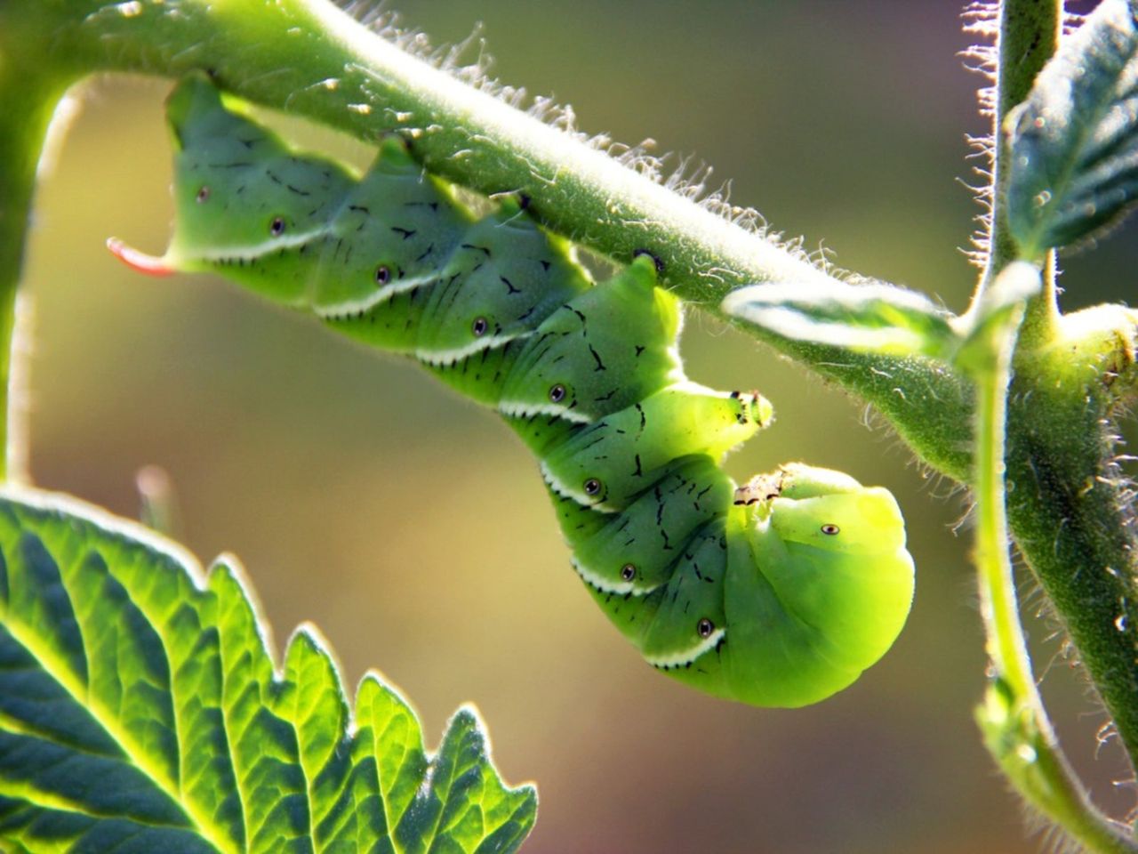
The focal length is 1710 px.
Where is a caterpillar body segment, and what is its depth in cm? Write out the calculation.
Pixel: (567, 401)
Edge pixels: (174, 100), (880, 651)
Span in pixels = √((880 - 174)² + (651 - 100)²) = 896 px
Real span ≈ 6.2 cm
Distance = focal length × real span / span in pixels = 1710 × 6.2 / 896 = 11.8 cm
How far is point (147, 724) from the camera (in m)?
0.076
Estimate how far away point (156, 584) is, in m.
0.074
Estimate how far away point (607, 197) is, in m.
0.090
